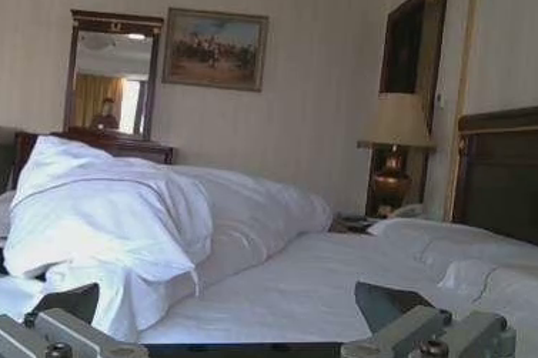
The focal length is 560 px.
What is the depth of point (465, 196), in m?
2.620
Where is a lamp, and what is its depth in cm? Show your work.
Position in the image: (400, 126)
Opposite edges: (382, 93), (407, 188)
Span in the image = sqrt((407 - 382)^2 + (188 - 93)^2) = 98 px
Physical span: about 54.8 cm
Depth = focal length * physical span / span in the image = 560 * 54.8 / 98 = 313.1 cm
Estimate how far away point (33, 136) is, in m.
4.093
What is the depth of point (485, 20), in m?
2.687
